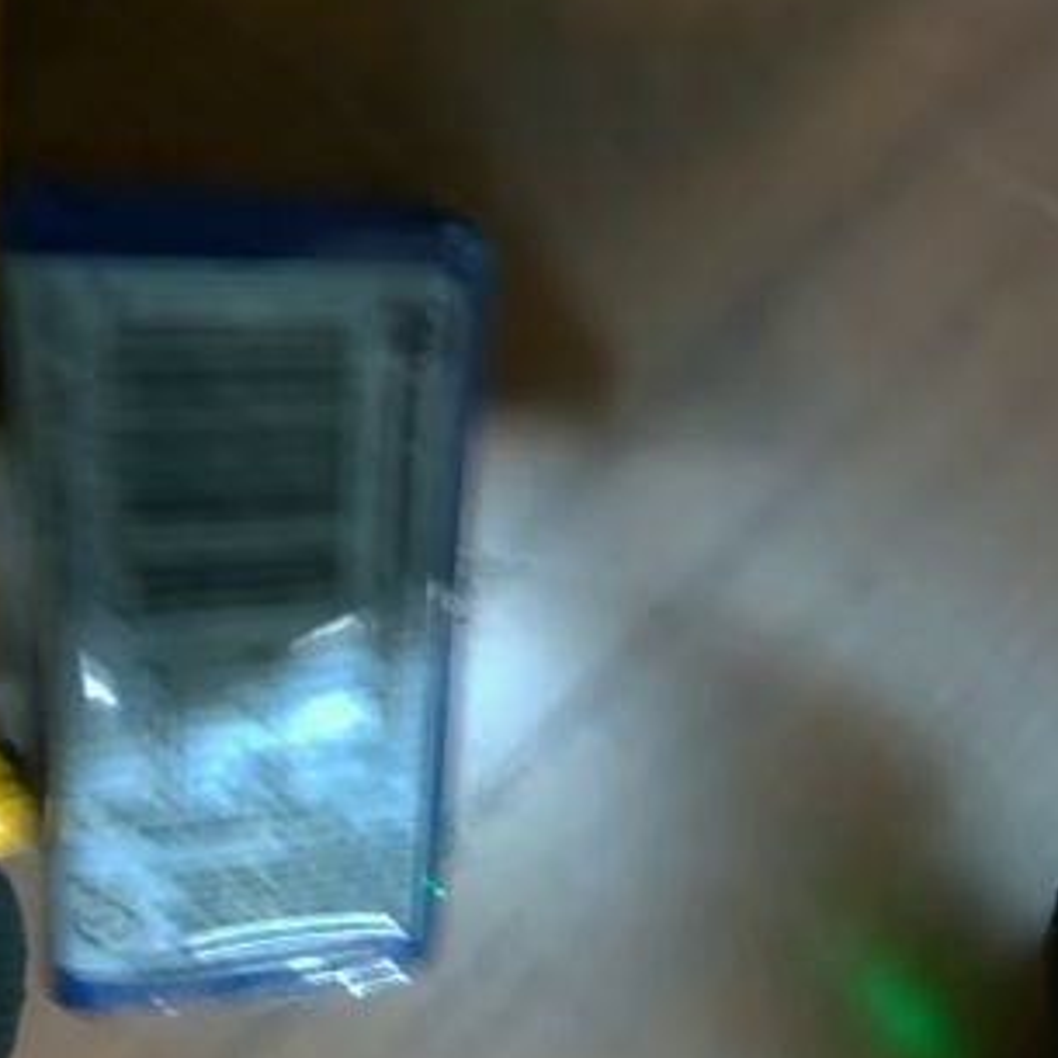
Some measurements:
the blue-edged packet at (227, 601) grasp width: 38 mm
